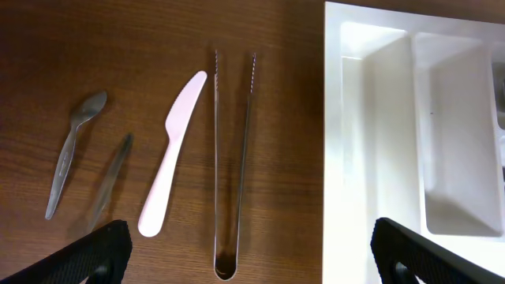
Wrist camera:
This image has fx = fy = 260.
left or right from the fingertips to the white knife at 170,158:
left
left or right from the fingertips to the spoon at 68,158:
left
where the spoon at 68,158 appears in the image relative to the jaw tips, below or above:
above
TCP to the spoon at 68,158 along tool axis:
6 in
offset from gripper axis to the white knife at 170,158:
left: 3 in / down: 2 in
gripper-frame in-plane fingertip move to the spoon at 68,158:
left: 7 in / down: 2 in
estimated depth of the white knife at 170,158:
10 in
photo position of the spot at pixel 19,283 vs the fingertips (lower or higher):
lower
